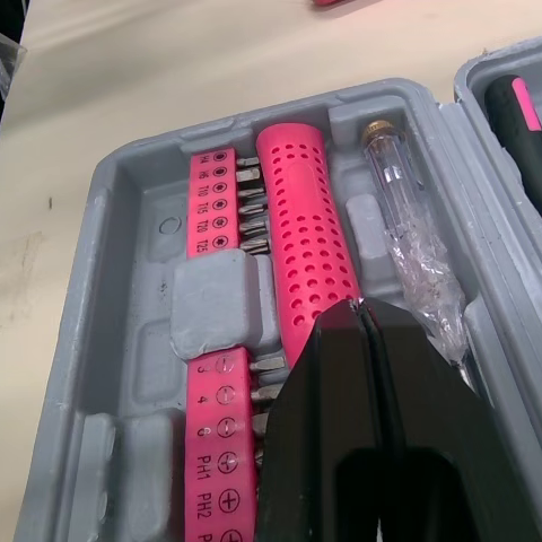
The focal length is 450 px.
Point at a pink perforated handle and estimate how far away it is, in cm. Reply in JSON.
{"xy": [311, 259], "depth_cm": 12.1}
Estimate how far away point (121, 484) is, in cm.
10.5
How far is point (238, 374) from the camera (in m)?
0.11
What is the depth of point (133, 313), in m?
0.14
